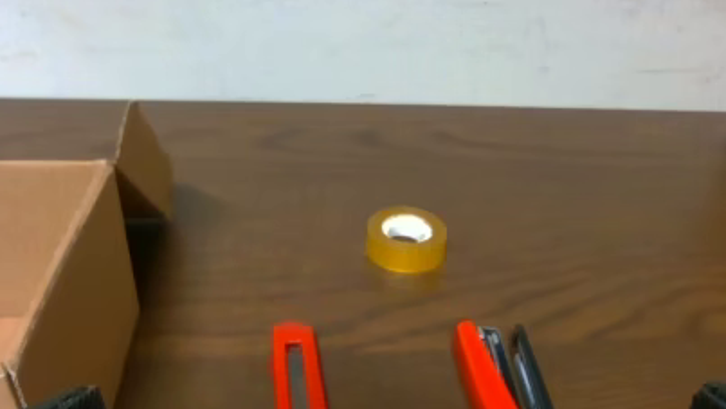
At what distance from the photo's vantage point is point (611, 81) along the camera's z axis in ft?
2.111

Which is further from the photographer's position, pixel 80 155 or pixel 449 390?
pixel 80 155

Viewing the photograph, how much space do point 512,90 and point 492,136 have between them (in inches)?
3.33

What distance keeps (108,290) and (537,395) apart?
217 mm

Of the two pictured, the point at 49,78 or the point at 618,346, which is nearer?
the point at 618,346

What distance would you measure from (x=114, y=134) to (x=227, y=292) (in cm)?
24.0

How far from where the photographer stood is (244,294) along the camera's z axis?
0.363m

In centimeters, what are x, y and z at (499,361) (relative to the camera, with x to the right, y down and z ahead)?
(7.4, 8.4, 30.9)

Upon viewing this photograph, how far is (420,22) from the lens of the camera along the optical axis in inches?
22.94

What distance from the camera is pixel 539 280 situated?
394 mm

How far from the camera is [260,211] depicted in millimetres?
439

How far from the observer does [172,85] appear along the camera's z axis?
1.917 feet

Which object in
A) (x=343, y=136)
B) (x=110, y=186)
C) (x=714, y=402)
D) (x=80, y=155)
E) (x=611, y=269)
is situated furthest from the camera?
(x=343, y=136)

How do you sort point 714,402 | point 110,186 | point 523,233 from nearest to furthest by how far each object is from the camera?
point 714,402, point 110,186, point 523,233

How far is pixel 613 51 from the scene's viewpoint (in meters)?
0.625

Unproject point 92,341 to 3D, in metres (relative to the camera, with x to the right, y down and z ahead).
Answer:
(-0.118, 0.060, 0.259)

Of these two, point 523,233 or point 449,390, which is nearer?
point 449,390

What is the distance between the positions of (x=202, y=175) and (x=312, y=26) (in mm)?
194

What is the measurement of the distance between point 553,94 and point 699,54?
170 millimetres

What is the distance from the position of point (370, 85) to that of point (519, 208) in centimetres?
22.5

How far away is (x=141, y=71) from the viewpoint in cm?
57.3

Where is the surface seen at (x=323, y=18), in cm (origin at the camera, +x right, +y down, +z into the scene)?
(-3.8, -17.9, 56.9)

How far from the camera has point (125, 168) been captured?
318 millimetres
